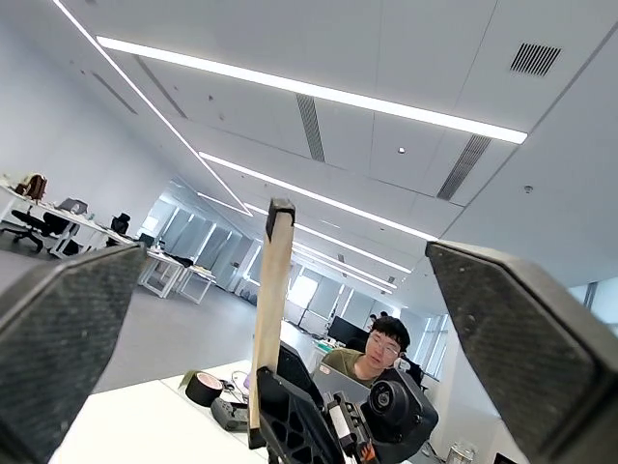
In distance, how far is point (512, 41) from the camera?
58.31 inches

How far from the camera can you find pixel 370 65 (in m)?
1.926

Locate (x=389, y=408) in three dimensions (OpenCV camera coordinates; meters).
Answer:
(0.068, 0.133, 0.234)

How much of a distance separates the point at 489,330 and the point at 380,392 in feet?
0.717

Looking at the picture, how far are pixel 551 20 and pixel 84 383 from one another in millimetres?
2048

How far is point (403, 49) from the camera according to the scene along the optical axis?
5.742 ft

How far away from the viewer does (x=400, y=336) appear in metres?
1.297

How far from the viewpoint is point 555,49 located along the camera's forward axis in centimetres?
142.8

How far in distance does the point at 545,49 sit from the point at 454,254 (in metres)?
2.045

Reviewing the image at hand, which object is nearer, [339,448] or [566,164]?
[339,448]

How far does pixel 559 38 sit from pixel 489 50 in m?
0.306

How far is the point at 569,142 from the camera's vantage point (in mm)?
1807

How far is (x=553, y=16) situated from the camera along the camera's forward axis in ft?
4.322

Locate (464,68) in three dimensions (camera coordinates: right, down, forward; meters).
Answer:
(0.928, -1.011, 1.696)

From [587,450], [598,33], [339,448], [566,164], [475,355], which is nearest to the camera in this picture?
[587,450]

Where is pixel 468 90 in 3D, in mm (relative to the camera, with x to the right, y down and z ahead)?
(1006, -935, 1798)

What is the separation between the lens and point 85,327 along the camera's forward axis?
0.062 meters

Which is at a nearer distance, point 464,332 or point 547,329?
point 547,329

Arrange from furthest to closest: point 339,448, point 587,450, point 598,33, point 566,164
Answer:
point 566,164 → point 598,33 → point 339,448 → point 587,450

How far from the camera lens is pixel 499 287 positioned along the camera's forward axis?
2.51 inches

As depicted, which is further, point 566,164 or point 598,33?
point 566,164

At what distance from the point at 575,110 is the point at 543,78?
287 millimetres

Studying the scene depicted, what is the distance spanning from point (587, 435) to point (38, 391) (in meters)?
0.094
